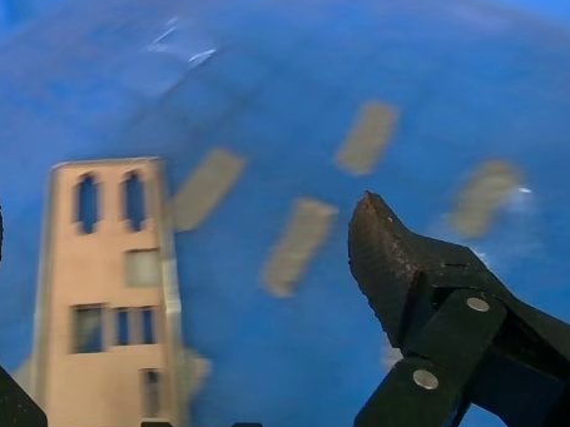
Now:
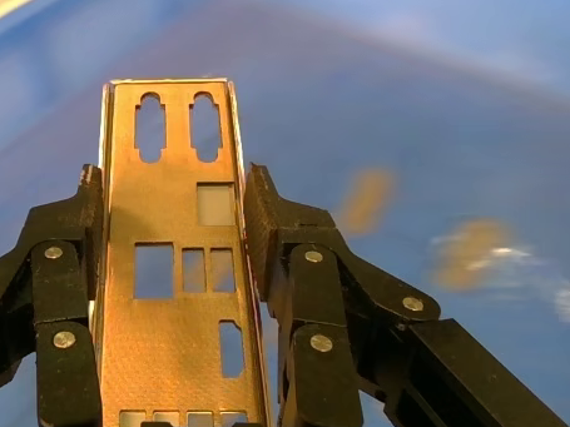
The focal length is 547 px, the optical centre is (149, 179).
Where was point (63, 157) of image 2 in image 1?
[27, 86]
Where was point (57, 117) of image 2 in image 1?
[25, 37]
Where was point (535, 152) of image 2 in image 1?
[562, 91]
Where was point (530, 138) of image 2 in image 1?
[556, 76]
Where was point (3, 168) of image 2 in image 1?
out of view
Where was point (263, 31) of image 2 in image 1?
out of view
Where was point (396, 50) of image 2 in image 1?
out of view
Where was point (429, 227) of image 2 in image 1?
[437, 167]
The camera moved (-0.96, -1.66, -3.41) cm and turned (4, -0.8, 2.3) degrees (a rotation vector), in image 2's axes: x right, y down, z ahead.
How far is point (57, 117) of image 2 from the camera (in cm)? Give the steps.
Same point in image 1: (25, 37)
Lens distortion: small
Without the rotation = (25, 37) rotated by (-4, 0.8, -2.3) degrees = (30, 82)
Disparity in y = 82 - 117 = -35 px
Pixels from centre = 82 - 179 = -97 px
Depth = (focal length · move down - pixels from centre · move ahead) / disparity = (547 · (-1.66) - (-97) · (-3.41)) / (-35) = (-908.02 - 330.77) / (-35) = -1238.79 / (-35) = 35.4 cm
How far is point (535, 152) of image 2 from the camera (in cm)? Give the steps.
Same point in image 1: (562, 91)
Lens distortion: small
Without the rotation = (562, 91) rotated by (-4, 0.8, -2.3) degrees = (567, 112)
Disparity in y = 112 - 152 = -40 px
Pixels from centre = 112 - 179 = -67 px
Depth = (focal length · move down - pixels from centre · move ahead) / disparity = (547 · (-1.66) - (-67) · (-3.41)) / (-40) = (-908.02 - 228.47) / (-40) = -1136.49 / (-40) = 28.4 cm
